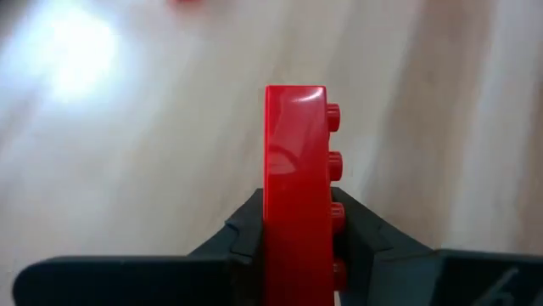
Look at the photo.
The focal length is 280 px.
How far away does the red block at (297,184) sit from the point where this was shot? 8.2 cm
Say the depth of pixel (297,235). 7.8 cm
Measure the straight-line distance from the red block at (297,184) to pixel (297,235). 1.5 cm
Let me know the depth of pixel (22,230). 16.2 cm
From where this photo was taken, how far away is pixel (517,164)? 14.3 cm
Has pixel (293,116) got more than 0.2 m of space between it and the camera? no
